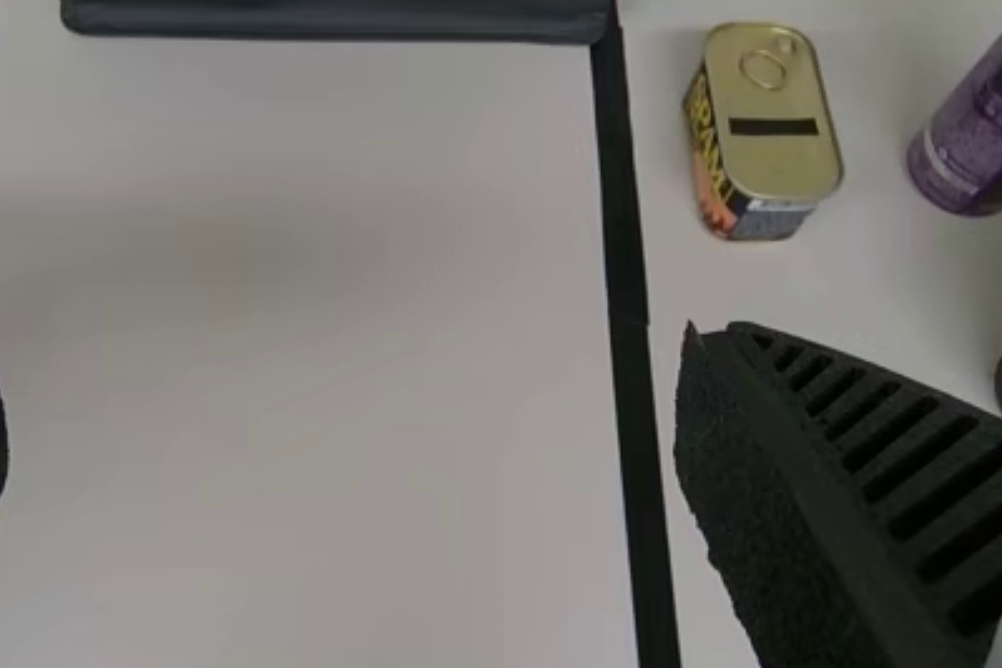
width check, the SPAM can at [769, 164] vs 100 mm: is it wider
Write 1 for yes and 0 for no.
0
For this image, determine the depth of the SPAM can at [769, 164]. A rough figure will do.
The SPAM can at [769, 164] sits about 455 mm away.
